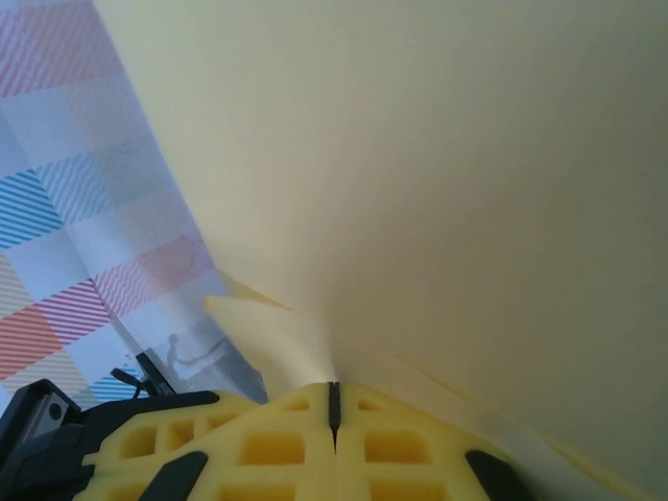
- How far apart, point to point, are point (219, 237) and the sheet near (438, 188), in centimeters?
- 7.8 centimeters
- How far apart, point to point, are point (162, 292) and point (20, 195), in centimeters?
- 44.7 centimeters
- How far apart, point to point, are point (40, 210) and point (543, 230), in centimeters?
- 65.2 centimeters
- How far apart, point to point, are point (461, 419) and point (147, 197), in centimeters?
- 13.5 centimeters
- does point (461, 419) sit closer to the lens than point (162, 292) does
- yes
